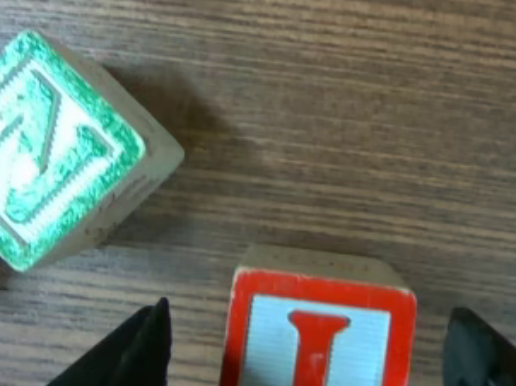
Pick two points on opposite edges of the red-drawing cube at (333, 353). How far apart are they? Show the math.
True size ≈ 2.9 cm
Opposite edges: (226, 340), (409, 363)
Size in the image = √((409 - 226)² + (363 - 340)²) = 184 px
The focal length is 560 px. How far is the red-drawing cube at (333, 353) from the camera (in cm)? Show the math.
Distance from the camera = focal length × true size / size in the image = 560 × 2.9 / 184 = 8.8 cm
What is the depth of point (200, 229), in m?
0.120
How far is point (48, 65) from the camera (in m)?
0.092
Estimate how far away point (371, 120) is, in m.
0.122
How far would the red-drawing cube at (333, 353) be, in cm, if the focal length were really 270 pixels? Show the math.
Distance from the camera = focal length × true size / size in the image = 270 × 2.9 / 184 = 4.3 cm
